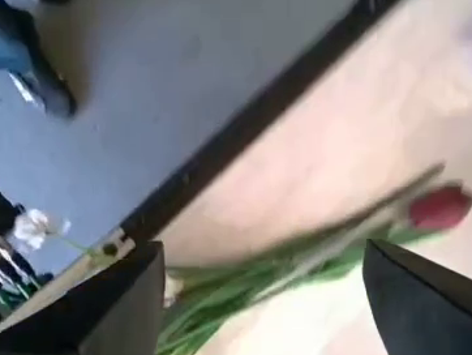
The longest side of the red tulip at (438, 209) is approximately 5.1 cm.
